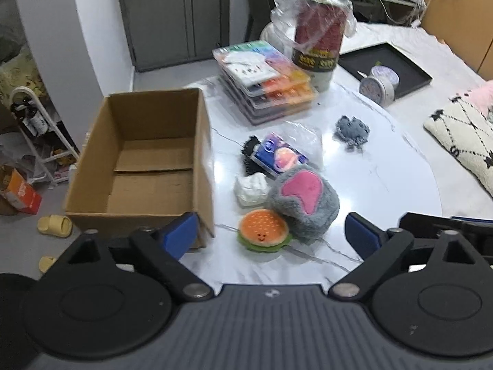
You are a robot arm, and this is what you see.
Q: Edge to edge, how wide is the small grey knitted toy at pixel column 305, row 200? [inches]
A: About 3.5 in
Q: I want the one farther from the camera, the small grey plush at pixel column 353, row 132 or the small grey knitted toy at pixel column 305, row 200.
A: The small grey plush
